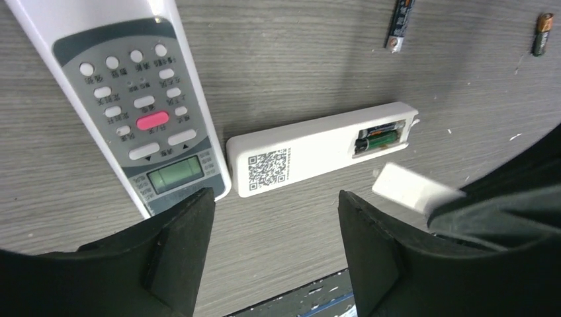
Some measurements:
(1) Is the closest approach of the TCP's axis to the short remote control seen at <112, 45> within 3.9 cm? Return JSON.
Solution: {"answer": false}
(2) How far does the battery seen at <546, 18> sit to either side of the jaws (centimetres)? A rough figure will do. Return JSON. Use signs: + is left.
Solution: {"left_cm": -25}
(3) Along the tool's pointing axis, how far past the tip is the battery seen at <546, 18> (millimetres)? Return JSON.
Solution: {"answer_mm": 188}
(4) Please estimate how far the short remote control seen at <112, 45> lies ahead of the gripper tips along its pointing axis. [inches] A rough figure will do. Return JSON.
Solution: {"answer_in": 1}
